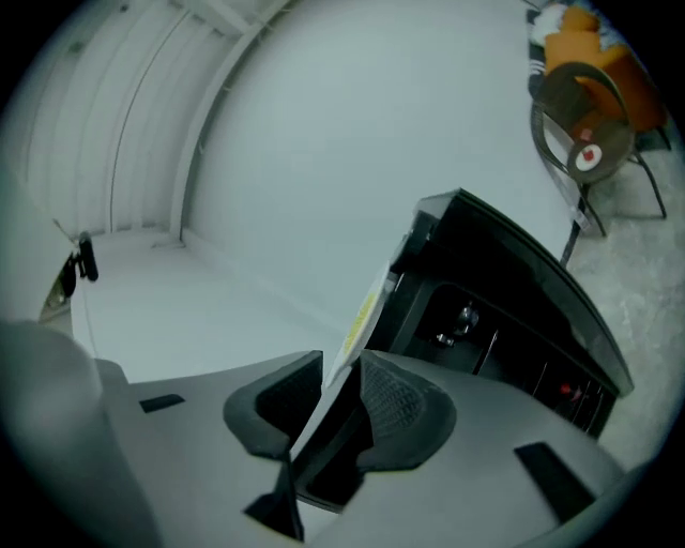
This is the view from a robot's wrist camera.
Let me know whether the surface at <275, 248> is farther from the camera than 210 cm. True or false? Answer: false
Relative to the camera, is the surface at <427, 283> nearer than the surface at <399, 128>? True or false? Answer: true
Is the surface at <286, 335> farther from the camera than the surface at <448, 147>? True or false? Answer: true
Length of the straight line joining the surface at <392, 317> and the surface at <427, 283>? Answer in a sentence. Answer: The vector from the surface at <392, 317> to the surface at <427, 283> has a length of 4.6 cm.
Depth reading at the surface at <392, 317>? Answer in a sentence. Answer: Measured from the camera, the surface at <392, 317> is 14.1 cm away.
how far between the surface at <448, 147> and the surface at <399, 128>
Answer in a sentence. Answer: The distance of the surface at <448, 147> from the surface at <399, 128> is about 23.1 cm.
Are the camera and the surface at <253, 290> more than 200 cm apart? True or false? Answer: false
